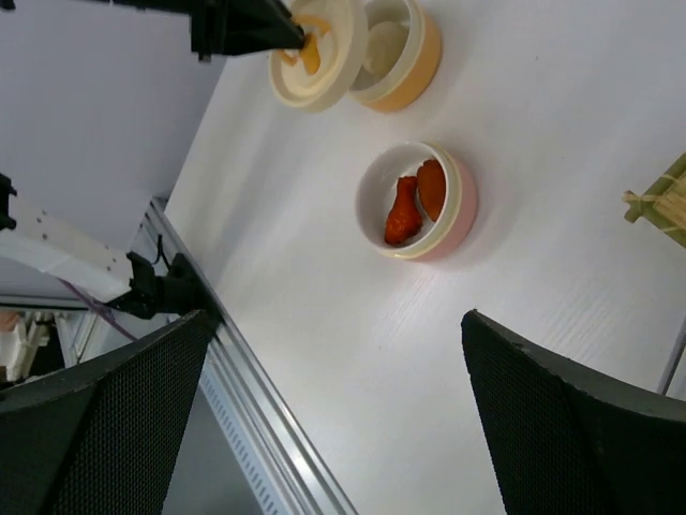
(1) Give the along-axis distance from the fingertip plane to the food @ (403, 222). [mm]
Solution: approximately 210 millimeters
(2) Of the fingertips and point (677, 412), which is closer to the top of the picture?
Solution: the fingertips
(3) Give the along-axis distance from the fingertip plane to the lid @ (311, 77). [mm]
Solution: approximately 298 millimeters
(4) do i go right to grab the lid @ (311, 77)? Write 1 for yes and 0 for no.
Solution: 0
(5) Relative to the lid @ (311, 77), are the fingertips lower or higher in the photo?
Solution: lower
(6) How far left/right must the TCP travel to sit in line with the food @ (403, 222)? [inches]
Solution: right 2.5 inches
